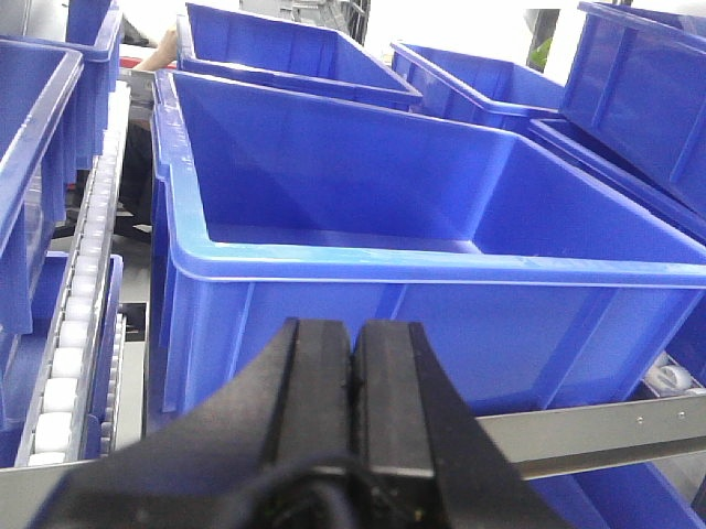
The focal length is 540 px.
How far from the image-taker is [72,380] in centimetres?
43.4

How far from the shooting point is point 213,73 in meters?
0.791

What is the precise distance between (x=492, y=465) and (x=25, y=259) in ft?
1.357

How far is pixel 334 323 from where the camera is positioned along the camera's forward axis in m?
0.114

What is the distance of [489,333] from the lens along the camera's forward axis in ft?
1.345

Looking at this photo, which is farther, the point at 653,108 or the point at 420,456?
the point at 653,108

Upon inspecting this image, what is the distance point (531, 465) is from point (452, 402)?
1.577ft

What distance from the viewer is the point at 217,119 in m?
0.618

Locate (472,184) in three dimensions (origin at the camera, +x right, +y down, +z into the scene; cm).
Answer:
(17.7, -7.5, 73.1)

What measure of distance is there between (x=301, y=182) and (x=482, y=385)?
31.1 centimetres

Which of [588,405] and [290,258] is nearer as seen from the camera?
[290,258]

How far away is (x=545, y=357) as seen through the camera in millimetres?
434

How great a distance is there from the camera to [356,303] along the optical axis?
1.123 feet

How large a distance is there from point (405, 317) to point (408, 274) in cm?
3.9

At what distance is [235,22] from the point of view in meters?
1.294

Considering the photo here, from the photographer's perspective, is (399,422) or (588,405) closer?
(399,422)

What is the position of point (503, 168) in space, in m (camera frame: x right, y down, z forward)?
(0.219, -0.097, 0.736)
